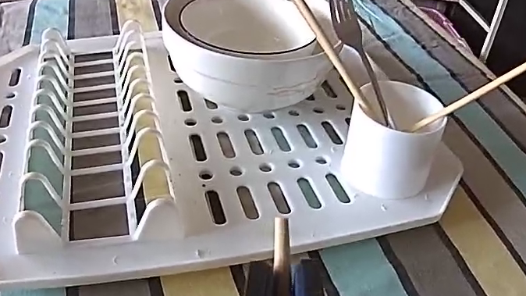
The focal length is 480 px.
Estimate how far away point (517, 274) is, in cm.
31.6
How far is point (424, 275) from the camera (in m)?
0.306
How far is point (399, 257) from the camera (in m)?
0.314
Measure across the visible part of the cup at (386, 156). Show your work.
Actual size ≈ 8.9 cm
Endpoints: (375, 197), (408, 84)
Size in pixels = sqrt((408 - 375)^2 + (197 - 84)^2) = 118 px
